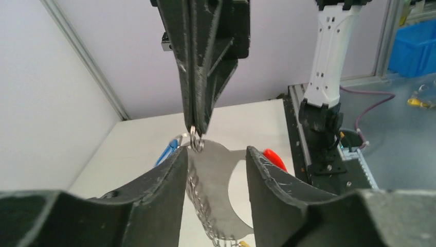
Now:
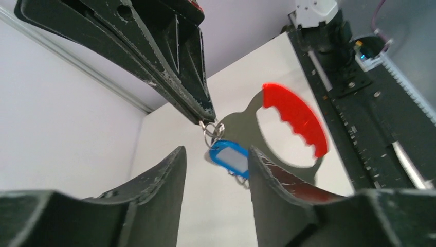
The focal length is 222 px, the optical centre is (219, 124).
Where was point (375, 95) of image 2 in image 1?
[347, 184]
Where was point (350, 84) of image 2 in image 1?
[328, 166]
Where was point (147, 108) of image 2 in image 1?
[125, 115]
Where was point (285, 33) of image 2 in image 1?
[281, 100]
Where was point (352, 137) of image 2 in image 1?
hidden
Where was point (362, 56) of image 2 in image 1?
[342, 146]
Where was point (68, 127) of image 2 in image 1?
[37, 101]
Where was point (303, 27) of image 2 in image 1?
[308, 102]
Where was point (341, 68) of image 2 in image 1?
[323, 149]
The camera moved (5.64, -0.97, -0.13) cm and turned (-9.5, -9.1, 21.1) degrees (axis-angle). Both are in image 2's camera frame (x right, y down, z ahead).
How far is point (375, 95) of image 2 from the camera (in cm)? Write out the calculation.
Same point in image 1: (347, 184)
Lens distortion: small
Corrected for the turn = (347, 184) rotated by (9.5, 9.1, -21.1) degrees = (404, 90)
Parallax in x = 404 - 375 = 29 px
Pixels from centre = 404 - 219 = 185 px
Depth = (focal length × move right - pixels from centre × move ahead) / parallax = (222 × 5.64 - 185 × (-0.13)) / 29 = (1252.08 - (-24.05)) / 29 = 1276.13 / 29 = 44.0 cm
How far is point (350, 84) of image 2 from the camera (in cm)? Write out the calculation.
Same point in image 1: (328, 166)
Lens distortion: small
Corrected for the turn = (328, 166) rotated by (9.5, 9.1, -21.1) degrees = (377, 79)
Parallax in x = 377 - 350 = 27 px
Pixels from centre = 377 - 219 = 158 px
Depth = (focal length × move right - pixels from centre × move ahead) / parallax = (222 × 5.64 - 158 × (-0.13)) / 27 = (1252.08 - (-20.54)) / 27 = 1272.62 / 27 = 47.1 cm
